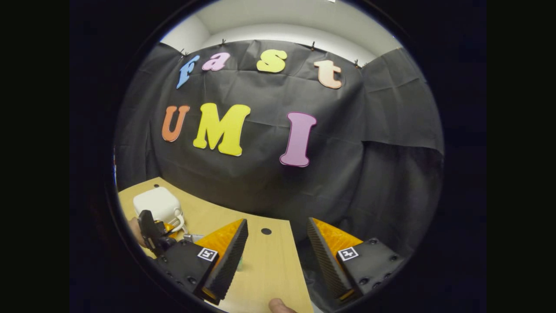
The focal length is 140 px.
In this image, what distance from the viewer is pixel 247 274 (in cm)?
36.6

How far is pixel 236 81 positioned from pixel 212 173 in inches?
25.76

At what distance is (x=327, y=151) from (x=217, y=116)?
669 mm

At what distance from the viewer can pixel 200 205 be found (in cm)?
75.7

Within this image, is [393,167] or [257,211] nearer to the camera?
[393,167]

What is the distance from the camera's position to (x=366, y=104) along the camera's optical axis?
2.362 ft

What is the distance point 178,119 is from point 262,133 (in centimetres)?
58.7

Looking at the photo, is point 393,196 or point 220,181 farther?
point 220,181

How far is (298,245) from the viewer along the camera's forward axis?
86.9 centimetres

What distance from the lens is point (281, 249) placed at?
562 mm

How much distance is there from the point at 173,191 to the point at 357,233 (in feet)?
4.117

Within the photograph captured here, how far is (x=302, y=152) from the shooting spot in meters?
0.746

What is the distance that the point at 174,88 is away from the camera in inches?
26.75

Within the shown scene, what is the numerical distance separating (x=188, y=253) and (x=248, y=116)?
30.25 inches

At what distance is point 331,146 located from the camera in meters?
0.762

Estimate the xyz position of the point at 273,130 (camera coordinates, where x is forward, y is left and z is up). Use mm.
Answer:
(724, 20, 232)

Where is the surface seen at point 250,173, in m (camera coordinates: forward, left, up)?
(0.764, 0.145, -0.024)

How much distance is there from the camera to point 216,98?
0.702 meters

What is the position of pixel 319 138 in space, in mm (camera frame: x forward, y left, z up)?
(743, -231, 191)

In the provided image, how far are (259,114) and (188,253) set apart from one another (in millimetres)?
765
